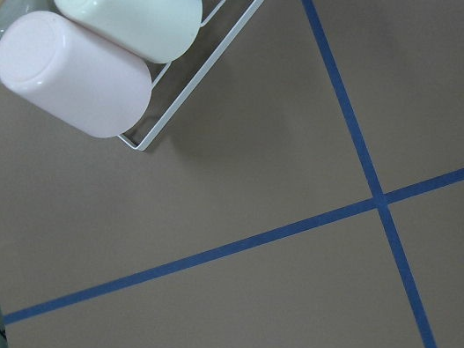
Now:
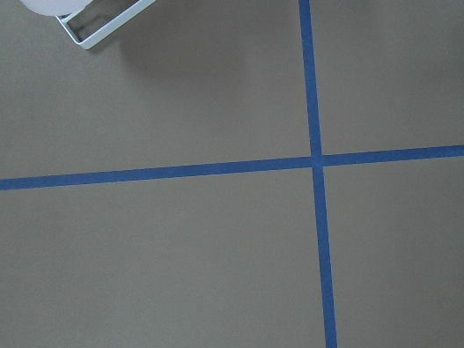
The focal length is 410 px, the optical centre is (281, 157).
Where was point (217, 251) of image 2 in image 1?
[307, 311]
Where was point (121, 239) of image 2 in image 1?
[214, 319]
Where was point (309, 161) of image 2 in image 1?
[372, 203]
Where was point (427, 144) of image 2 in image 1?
out of view
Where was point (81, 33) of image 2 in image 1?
[135, 137]
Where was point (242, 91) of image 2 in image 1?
[291, 152]
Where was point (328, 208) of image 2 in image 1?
[404, 244]
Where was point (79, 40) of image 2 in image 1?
[135, 144]
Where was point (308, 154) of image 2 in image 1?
[370, 196]
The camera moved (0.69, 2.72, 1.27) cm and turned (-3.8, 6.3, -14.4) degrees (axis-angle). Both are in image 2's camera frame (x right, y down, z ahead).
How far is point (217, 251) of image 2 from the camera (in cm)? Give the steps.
Match in image 1: (307, 311)
Lens distortion: small
With the camera's turn undone = (307, 311) rotated by (3.8, -6.3, 14.4) degrees = (227, 277)
Shift in y = 277 - 251 = 26 px
Pixels from centre = 277 - 157 = 120 px
Depth = (focal length × move down - pixels from centre × move ahead) / shift = (410 × 2.72 - 120 × 1.27) / 26 = (1115.2 - 152.4) / 26 = 962.8 / 26 = 37.0 cm
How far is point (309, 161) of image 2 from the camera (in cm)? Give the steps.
Match in image 1: (372, 203)
Lens distortion: small
With the camera's turn undone = (372, 203) rotated by (3.8, -6.3, 14.4) degrees = (315, 190)
Shift in y = 190 - 161 = 29 px
Pixels from centre = 190 - 157 = 33 px
Depth = (focal length × move down - pixels from centre × move ahead) / shift = (410 × 2.72 - 33 × 1.27) / 29 = (1115.2 - 41.91) / 29 = 1073.29 / 29 = 37.0 cm
